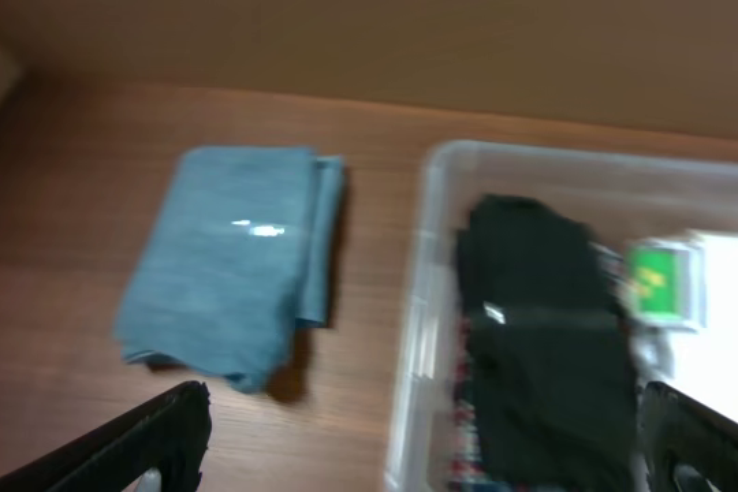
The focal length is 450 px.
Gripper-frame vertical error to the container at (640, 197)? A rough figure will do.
6 centimeters down
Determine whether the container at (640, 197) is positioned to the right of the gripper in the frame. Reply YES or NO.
YES
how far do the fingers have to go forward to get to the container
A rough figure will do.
about 29 centimeters
